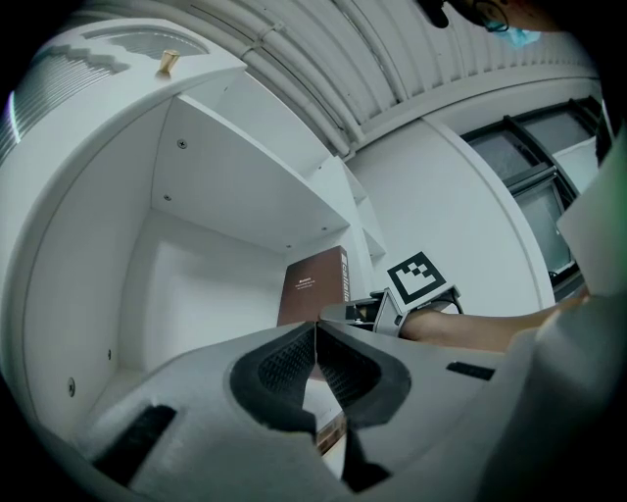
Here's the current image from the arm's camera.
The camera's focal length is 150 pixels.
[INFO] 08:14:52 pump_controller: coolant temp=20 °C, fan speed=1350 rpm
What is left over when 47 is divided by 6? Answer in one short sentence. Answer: The remainder is 5.
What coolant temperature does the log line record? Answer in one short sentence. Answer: The log line records a coolant temperature of 20 °C.
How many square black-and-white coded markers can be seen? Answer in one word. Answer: One
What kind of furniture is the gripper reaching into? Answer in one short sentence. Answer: It is reaching into a white shelving unit.
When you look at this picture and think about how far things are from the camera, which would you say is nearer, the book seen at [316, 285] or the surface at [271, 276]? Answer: the book seen at [316, 285]
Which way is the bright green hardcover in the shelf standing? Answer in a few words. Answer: It's brown, not green, standing upright.
